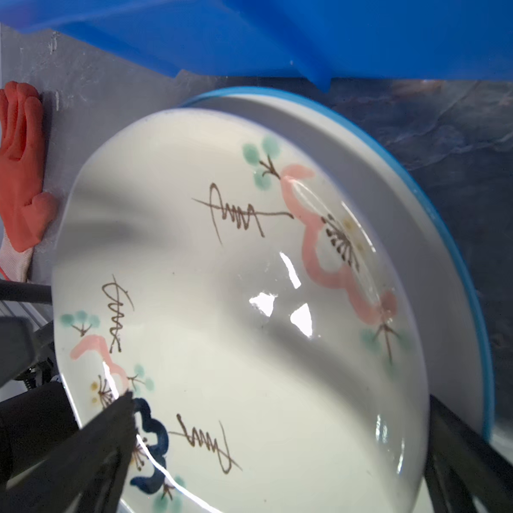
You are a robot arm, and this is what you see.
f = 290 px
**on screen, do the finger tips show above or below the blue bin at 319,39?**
below

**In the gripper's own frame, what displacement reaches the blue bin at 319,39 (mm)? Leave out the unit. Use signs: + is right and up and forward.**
(16, 101, 47)

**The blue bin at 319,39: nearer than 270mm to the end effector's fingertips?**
yes

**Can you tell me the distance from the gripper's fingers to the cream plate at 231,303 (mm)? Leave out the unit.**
55

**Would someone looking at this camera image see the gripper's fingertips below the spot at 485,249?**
yes

